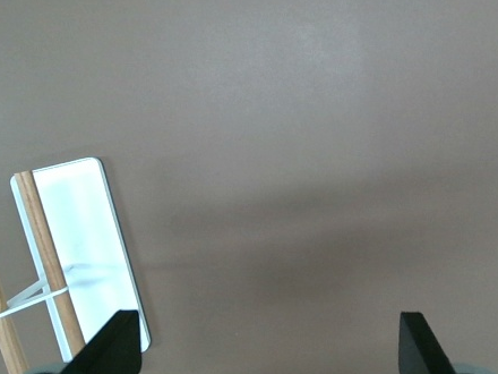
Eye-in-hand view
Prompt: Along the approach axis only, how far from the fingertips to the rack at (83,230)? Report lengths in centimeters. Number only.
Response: 34.7

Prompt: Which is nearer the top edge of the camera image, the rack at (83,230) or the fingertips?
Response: the rack at (83,230)

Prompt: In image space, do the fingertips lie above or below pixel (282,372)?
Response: above

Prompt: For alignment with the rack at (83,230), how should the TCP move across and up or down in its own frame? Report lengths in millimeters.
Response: left: 246, down: 58

